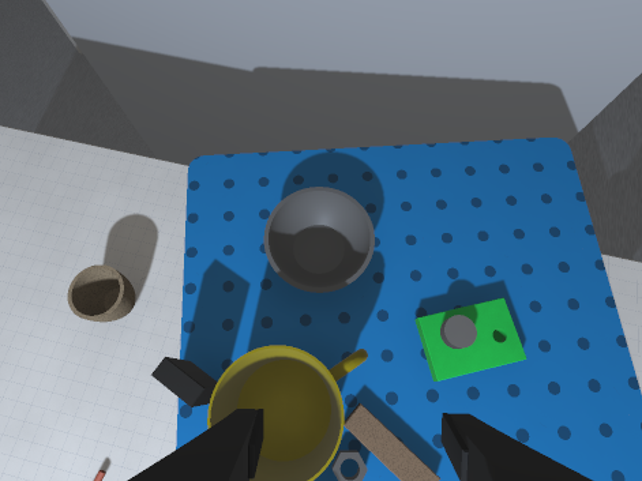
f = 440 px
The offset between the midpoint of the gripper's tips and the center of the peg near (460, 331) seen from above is 5 inches.
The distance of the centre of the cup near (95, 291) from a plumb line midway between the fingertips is 9 inches.
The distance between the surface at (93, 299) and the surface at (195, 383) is 6 inches.
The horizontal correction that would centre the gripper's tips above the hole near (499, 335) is 7 inches.
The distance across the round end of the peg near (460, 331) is 1 inch.
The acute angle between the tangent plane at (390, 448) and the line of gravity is 90°.
